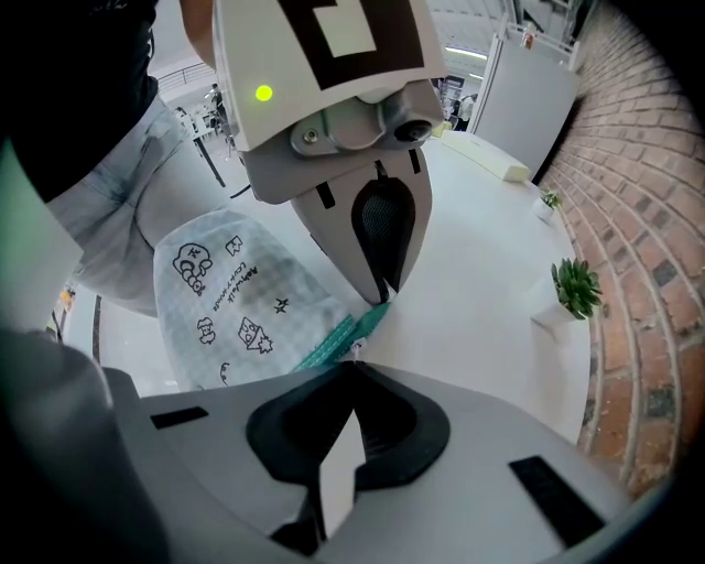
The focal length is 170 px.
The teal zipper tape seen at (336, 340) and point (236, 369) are 8 centimeters apart.
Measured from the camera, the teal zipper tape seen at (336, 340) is 11 centimeters away.
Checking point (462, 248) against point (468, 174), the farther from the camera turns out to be point (468, 174).
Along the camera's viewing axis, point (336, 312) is 12 centimeters out.
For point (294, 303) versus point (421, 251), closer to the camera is point (294, 303).
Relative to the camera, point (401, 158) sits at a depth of 11 centimeters.
